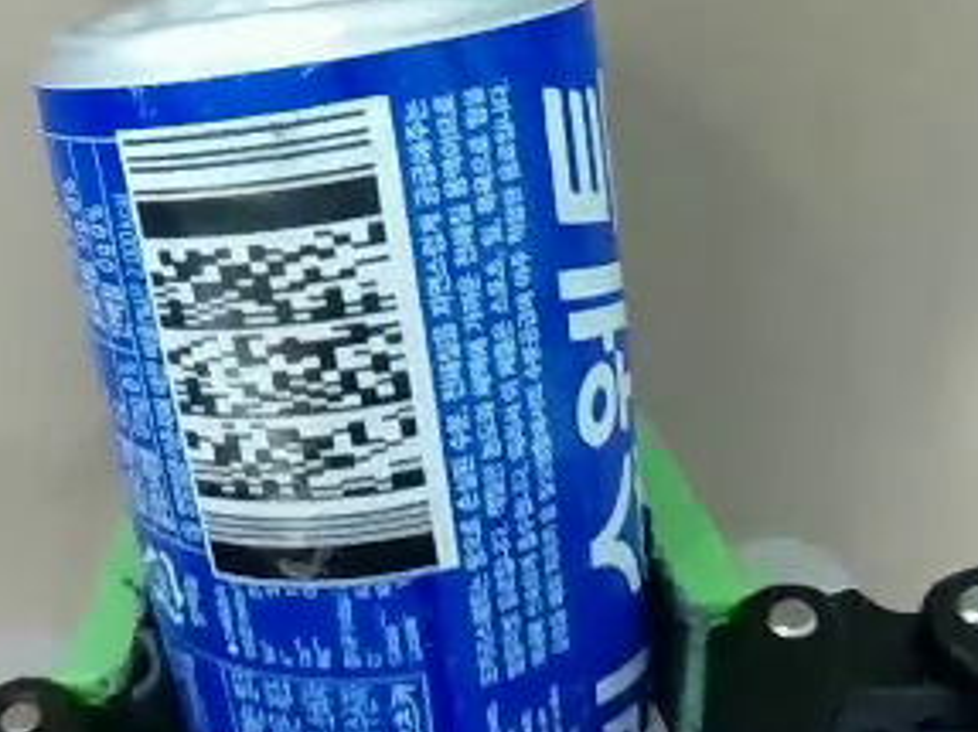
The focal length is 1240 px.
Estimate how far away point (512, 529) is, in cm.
9.6
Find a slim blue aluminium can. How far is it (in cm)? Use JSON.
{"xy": [335, 168], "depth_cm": 8.8}
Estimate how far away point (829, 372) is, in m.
0.145
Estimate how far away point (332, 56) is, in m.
0.086
